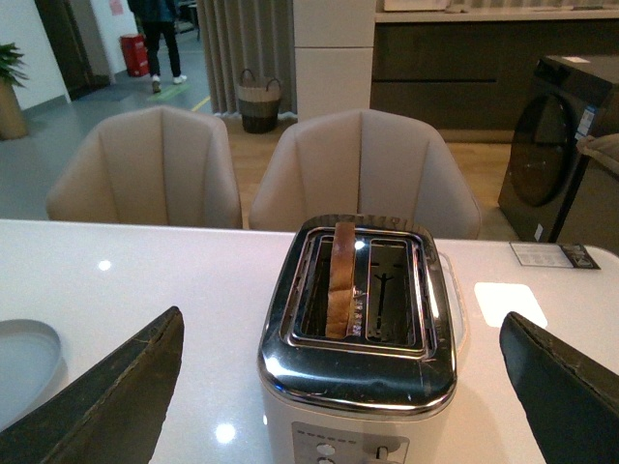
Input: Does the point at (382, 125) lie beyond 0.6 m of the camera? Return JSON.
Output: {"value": true}
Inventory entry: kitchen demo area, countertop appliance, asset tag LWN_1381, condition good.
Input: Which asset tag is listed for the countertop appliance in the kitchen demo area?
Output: The listed asset tag is LWN_1381.
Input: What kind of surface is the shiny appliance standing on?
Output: It is standing on a smooth, glossy white tabletop.
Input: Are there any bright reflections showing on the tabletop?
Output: Yes, a few bright spots of light are reflected on the glossy white tabletop.
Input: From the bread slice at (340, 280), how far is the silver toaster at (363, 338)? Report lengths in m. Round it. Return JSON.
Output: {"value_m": 0.05}
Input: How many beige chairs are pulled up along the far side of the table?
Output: There are two beige chairs on the far side.
